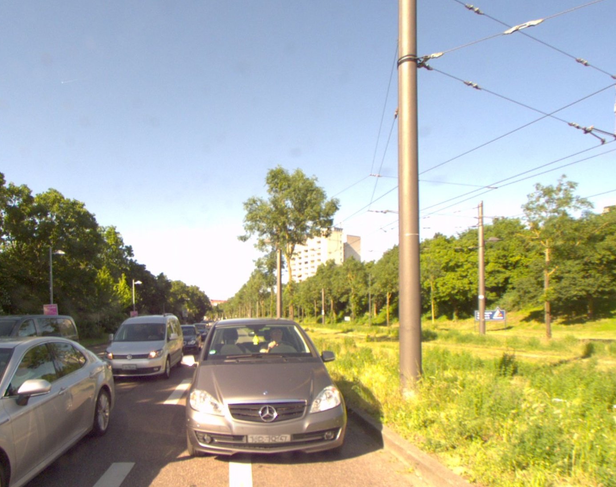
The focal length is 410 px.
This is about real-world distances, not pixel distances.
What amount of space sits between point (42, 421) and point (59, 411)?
0.48 m

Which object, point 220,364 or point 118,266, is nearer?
point 220,364

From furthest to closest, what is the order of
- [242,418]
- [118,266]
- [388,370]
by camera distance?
[118,266] → [388,370] → [242,418]

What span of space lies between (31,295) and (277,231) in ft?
58.2

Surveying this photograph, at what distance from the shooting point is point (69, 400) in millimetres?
3876

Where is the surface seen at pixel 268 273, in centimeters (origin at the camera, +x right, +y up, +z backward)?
(-319, -222, -3093)

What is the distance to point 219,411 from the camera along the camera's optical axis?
3871 millimetres

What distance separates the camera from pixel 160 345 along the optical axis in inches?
405

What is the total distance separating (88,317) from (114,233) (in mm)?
18845

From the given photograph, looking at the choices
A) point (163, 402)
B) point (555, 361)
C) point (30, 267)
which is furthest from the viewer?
point (30, 267)

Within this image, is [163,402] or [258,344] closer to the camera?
[258,344]

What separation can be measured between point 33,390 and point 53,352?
2.55 ft

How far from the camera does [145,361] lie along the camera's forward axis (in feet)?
30.9

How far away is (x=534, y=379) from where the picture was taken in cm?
993

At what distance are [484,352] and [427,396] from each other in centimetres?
1372

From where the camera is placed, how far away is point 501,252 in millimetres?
53377

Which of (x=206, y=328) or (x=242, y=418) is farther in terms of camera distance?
(x=206, y=328)

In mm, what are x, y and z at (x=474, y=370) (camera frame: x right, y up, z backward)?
(3916, -3148, -10588)

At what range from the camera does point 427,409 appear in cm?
593

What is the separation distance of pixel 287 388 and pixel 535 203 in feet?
70.3

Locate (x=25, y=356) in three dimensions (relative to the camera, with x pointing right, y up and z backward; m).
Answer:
(-2.94, -1.12, -3.59)

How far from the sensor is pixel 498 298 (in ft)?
173

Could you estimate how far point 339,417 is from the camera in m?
4.09
